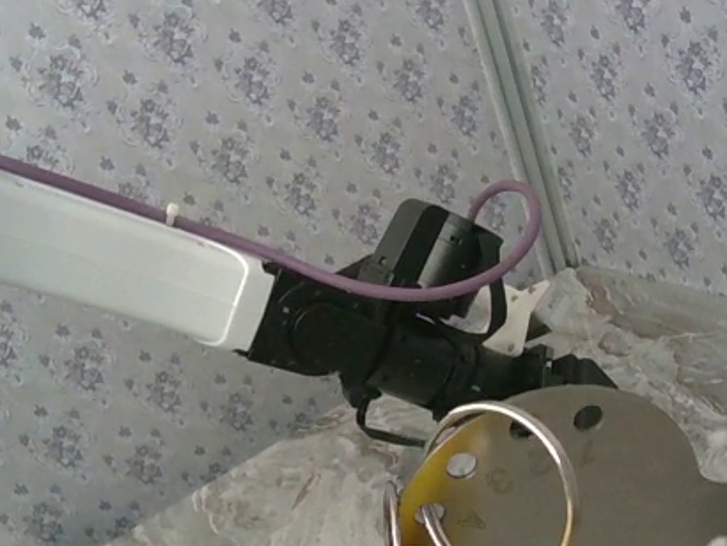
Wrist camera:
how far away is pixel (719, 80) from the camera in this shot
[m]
Roughly 0.631 meters.
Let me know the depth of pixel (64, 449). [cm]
Roughly 72.6 centimeters.
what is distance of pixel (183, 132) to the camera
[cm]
Roughly 73.4 centimeters.
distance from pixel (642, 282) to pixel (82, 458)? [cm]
Roughly 65.4 centimeters.
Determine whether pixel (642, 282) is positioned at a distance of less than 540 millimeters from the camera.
Nope.
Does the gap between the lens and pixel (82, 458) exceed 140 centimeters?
Nope.
